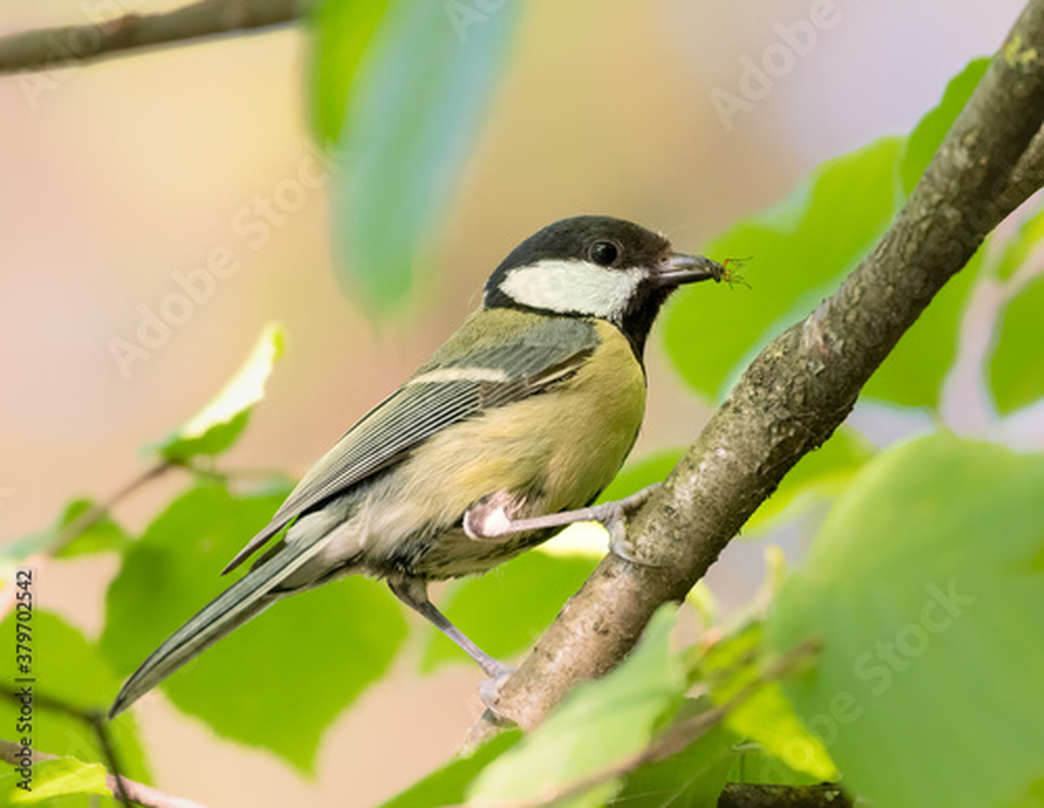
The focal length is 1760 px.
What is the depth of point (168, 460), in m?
0.212
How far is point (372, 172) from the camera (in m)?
0.151
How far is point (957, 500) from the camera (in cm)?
15.8
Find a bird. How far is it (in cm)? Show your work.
Location: (472, 441)
Edges: (113, 717), (702, 257)
Size in pixels = √((702 - 113)² + (717 - 257)²) = 747 px
True size ≈ 12.6 cm
Distance = focal length × true size / size in pixels = 1760 × 12.6 / 747 = 29.7 cm
